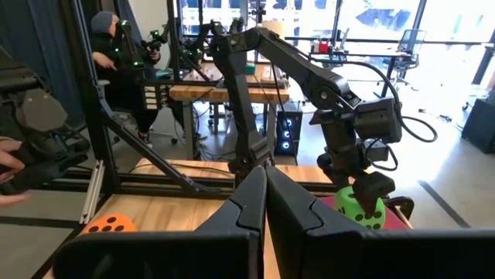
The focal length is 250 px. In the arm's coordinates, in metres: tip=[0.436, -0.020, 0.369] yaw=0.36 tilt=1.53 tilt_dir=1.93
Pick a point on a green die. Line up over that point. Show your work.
Green die: at (346, 205)
Where the gripper would land: below the image
Error right in the image ≈ 0.176 m
Error up in the image ≈ 0.291 m
Image right, in the arm's axes = (cos(yaw), sin(yaw)) = (cos(0.36), sin(0.36)) = (0.936, 0.352)
Image up, in the arm's axes = (-sin(yaw), cos(yaw)) = (-0.352, 0.936)
Move = error right * image right + error up * image up = 0.176 * (0.936, 0.352) + 0.291 * (-0.352, 0.936) = (0.062, 0.334) m
Goal = tip + move = (0.436, -0.020) + (0.062, 0.334) = (0.498, 0.314) m
Length of the move = sqrt(0.062^2 + 0.334^2) = 0.340 m
Lined up already (within 0.02 m)? 0.340 >= 0.02, so no
